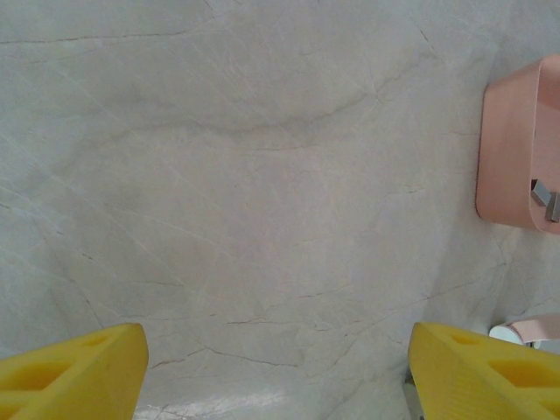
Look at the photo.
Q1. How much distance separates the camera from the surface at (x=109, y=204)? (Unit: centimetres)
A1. roughly 16.2 cm

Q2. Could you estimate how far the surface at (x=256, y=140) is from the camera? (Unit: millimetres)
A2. roughly 194 mm

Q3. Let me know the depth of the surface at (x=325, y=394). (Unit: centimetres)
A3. roughly 21.6 cm

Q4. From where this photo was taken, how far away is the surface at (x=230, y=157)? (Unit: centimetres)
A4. roughly 18.7 cm

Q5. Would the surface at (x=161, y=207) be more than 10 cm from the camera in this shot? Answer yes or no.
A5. yes

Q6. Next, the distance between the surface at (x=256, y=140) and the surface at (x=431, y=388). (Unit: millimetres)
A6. roughly 148 mm

